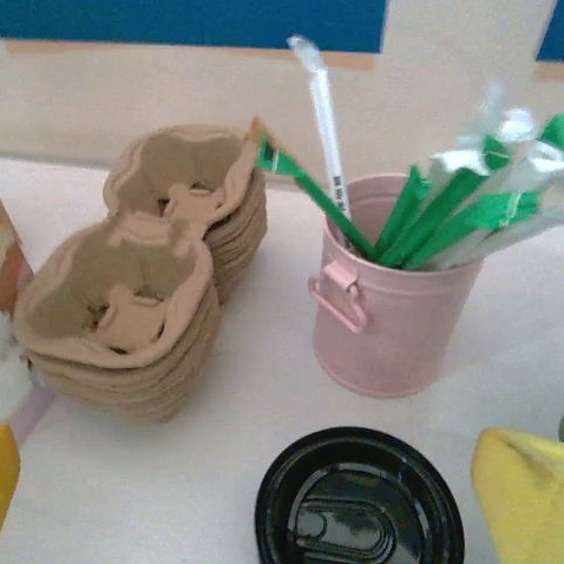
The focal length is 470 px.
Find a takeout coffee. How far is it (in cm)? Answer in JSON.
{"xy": [360, 509], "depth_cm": 23.3}
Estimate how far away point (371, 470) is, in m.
0.24
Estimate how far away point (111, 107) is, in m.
0.53
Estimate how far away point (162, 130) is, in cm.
36.4
